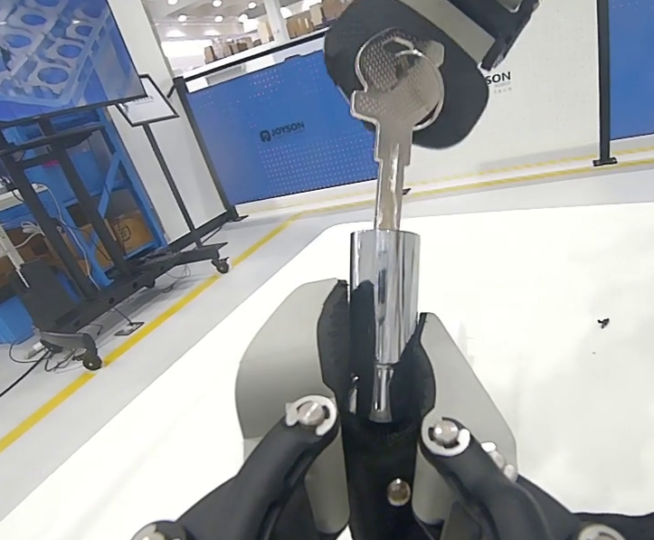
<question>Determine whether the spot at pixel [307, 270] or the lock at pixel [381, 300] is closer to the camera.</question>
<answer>The lock at pixel [381, 300].</answer>
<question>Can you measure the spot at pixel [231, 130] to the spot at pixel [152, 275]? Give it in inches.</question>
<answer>Roughly 60.4 inches.</answer>
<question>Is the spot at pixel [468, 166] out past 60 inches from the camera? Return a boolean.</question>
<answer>True</answer>
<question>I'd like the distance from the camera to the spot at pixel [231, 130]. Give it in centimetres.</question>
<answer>Roughly 365.5 centimetres.</answer>
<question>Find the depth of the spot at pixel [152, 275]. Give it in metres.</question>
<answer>Roughly 2.640 metres.</answer>
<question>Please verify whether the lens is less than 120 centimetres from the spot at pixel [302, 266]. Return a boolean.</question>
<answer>True</answer>
